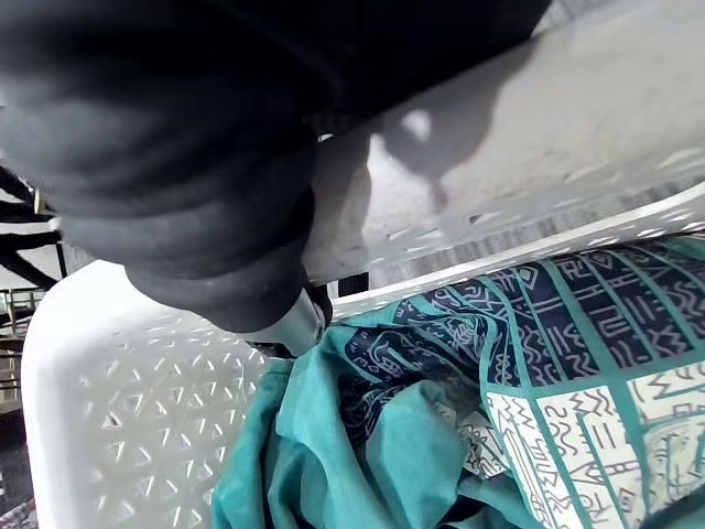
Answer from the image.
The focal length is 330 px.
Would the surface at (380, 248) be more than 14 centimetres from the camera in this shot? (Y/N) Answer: N
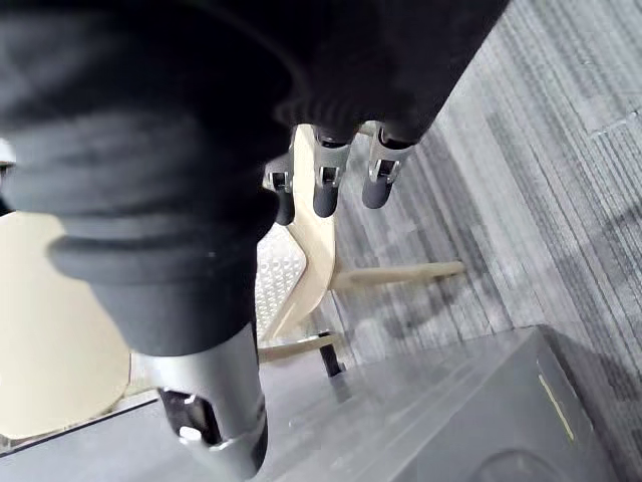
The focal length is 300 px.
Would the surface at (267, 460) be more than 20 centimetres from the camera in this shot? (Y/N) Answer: Y
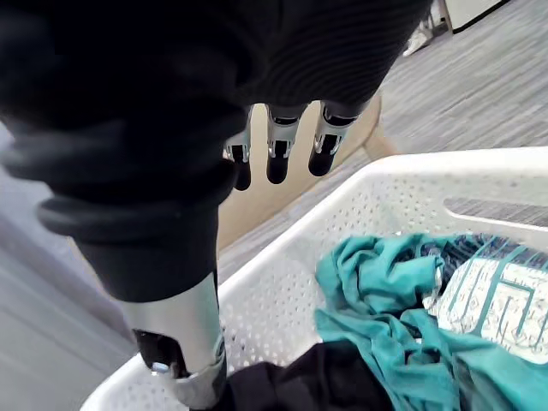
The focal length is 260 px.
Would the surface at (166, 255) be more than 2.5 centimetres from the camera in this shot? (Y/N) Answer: Y
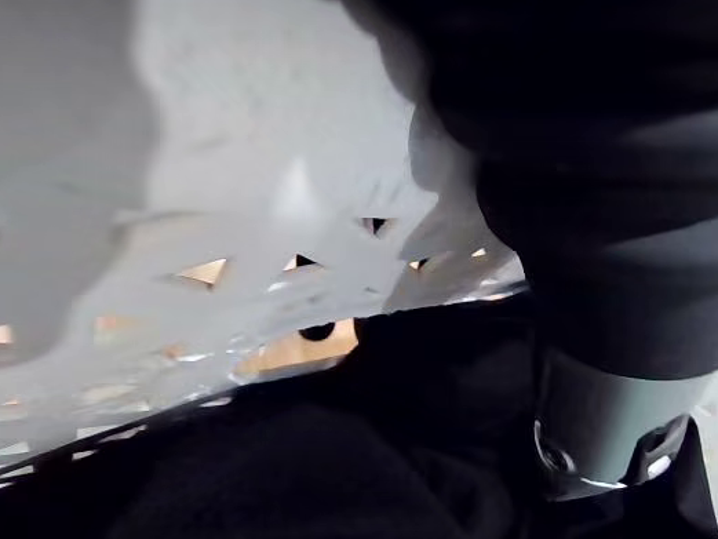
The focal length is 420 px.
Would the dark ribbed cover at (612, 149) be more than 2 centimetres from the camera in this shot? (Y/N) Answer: Y
